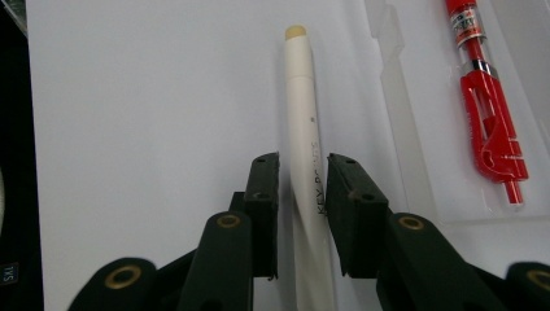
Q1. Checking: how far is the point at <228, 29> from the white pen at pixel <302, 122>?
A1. Roughly 2.6 in.

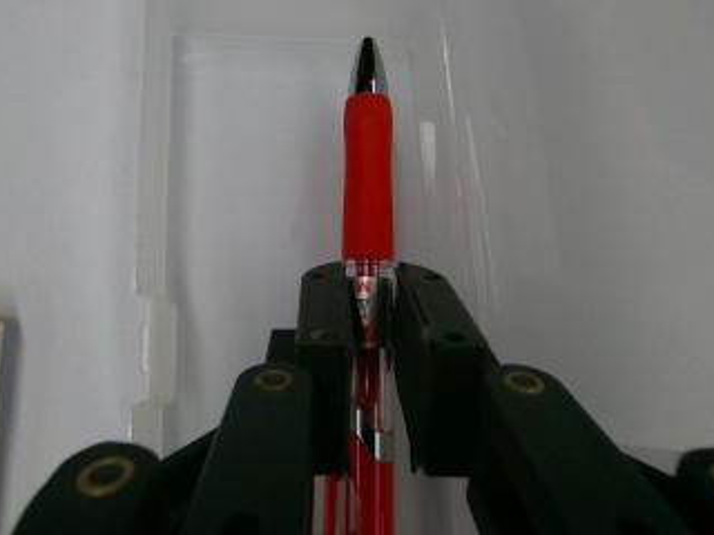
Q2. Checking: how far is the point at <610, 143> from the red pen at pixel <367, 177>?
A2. Roughly 3.6 in.

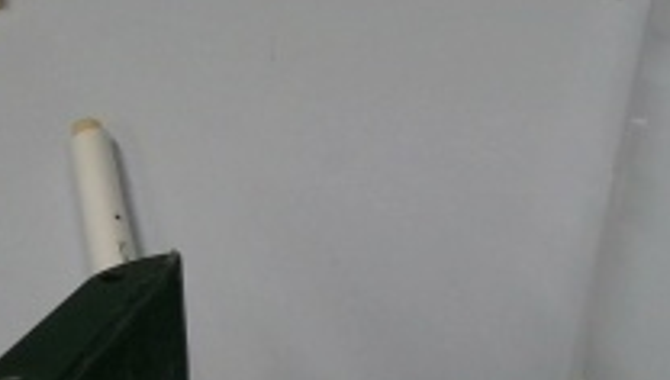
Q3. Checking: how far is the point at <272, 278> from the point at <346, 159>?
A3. Roughly 2.1 in.

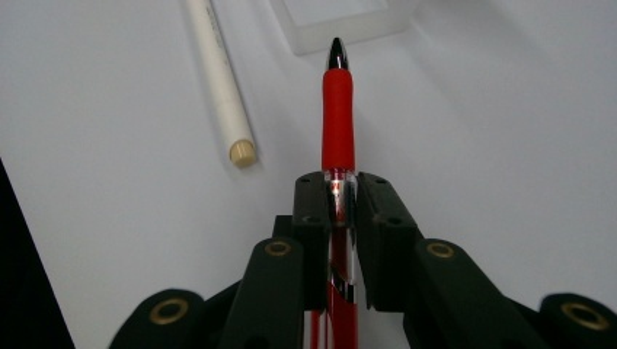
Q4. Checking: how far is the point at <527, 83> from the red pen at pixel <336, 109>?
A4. Roughly 5.6 in.

